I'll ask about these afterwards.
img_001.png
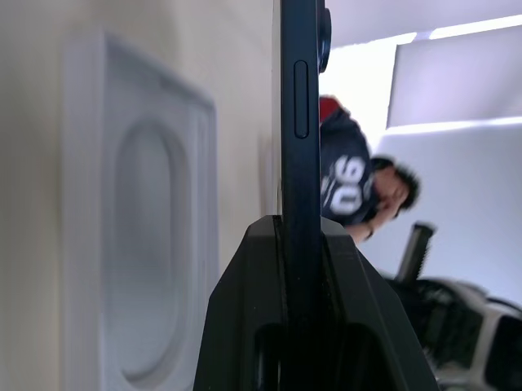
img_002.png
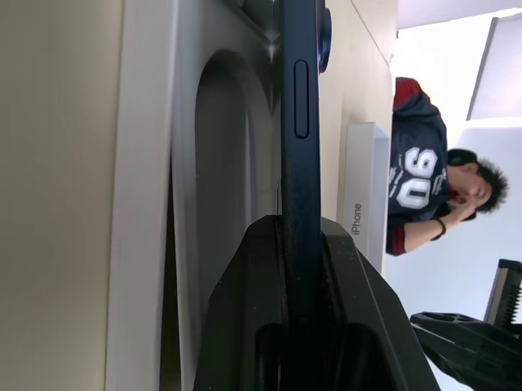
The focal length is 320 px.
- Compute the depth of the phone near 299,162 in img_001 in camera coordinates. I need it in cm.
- 7.3 cm.
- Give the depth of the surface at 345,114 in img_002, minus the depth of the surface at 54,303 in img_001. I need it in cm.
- 19.1 cm.
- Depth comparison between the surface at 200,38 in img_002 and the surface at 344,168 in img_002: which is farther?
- The surface at 344,168 in img_002.
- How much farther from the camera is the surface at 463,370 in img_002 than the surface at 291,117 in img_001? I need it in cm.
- 9.4 cm.
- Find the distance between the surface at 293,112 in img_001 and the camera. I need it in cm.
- 7.4 cm.
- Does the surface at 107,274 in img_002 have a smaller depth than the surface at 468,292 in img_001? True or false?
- True.
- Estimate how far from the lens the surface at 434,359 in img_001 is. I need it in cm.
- 18.2 cm.
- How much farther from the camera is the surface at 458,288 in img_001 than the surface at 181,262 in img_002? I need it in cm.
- 11.4 cm.
